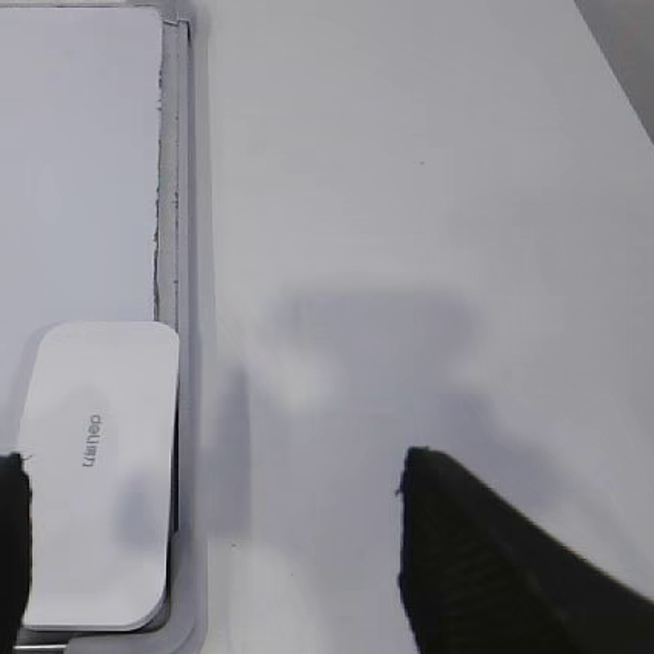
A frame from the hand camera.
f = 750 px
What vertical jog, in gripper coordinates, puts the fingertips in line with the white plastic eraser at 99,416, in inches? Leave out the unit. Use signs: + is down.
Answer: 3.0
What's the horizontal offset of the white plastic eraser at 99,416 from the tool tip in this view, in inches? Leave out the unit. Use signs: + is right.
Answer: -1.7
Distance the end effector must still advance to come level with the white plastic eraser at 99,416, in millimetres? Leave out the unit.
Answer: 160
